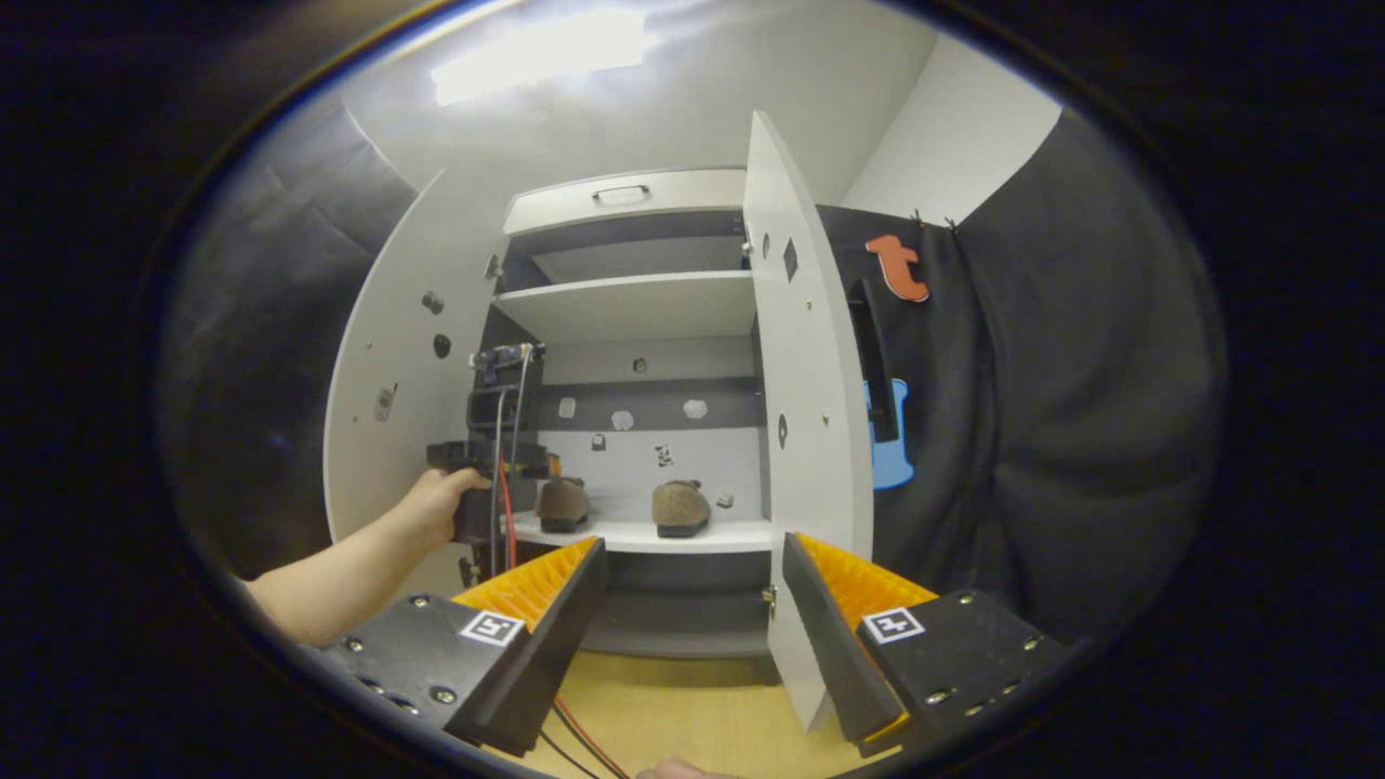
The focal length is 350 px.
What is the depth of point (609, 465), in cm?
72.0
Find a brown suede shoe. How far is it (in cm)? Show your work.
Position in the image: (680, 504)
Edges: (651, 509), (709, 509)
Size in pixels = 709 - 651 = 58 px
Actual size: about 8.2 cm
Distance = focal length * actual size / size in pixels = 350 * 8.2 / 58 = 49.5 cm
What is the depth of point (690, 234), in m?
0.626
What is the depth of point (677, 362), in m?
0.767
